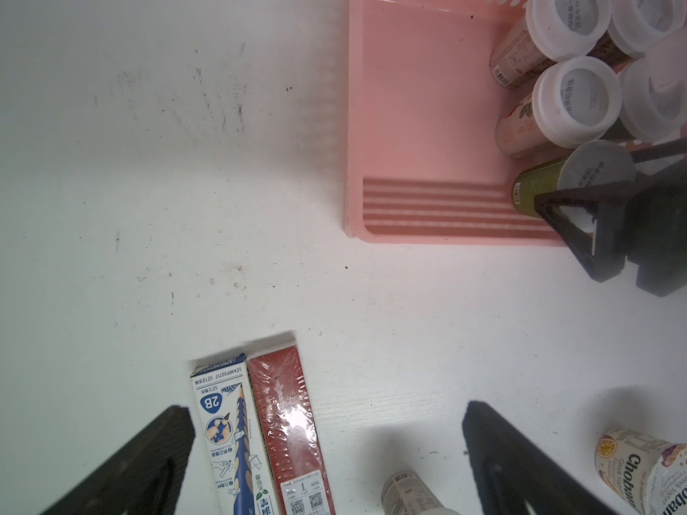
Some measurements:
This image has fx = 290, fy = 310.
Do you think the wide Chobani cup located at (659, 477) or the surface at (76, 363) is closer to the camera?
The surface at (76, 363).
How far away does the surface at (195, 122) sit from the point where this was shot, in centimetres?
Approx. 26.3 cm.
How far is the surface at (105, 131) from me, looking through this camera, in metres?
Approx. 0.247 m.
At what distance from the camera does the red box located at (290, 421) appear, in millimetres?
Approx. 265 mm.
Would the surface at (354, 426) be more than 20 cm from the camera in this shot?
Yep.
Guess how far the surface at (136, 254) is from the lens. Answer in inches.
Approx. 9.9 in.
